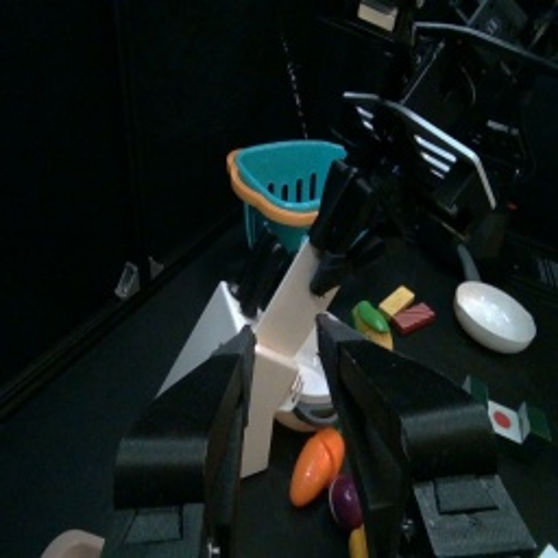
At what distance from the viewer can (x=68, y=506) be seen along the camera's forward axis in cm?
32.2

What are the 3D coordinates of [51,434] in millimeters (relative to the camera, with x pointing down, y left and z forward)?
(124, 247, 365)

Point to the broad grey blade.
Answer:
(212,349)

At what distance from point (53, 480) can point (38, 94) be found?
30.6 centimetres

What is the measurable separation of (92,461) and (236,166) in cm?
36.9

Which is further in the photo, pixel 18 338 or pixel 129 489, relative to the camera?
pixel 18 338

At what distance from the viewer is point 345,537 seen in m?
0.329

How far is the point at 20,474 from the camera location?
33.6 cm

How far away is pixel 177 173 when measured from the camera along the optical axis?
0.575 metres

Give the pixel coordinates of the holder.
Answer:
(288, 371)

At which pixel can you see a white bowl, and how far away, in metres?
(498, 323), 0.555 metres

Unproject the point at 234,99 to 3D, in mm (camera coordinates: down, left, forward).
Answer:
(-265, 88, 660)

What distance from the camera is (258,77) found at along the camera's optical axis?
0.712 metres

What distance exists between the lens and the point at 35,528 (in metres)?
0.307

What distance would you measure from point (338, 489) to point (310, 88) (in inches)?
32.03

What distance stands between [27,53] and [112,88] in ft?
0.329

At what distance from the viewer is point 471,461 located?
71mm

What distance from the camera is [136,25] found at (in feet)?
1.469

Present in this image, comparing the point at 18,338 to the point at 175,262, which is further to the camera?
the point at 175,262

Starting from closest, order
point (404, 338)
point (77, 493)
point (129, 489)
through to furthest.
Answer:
point (129, 489) < point (77, 493) < point (404, 338)
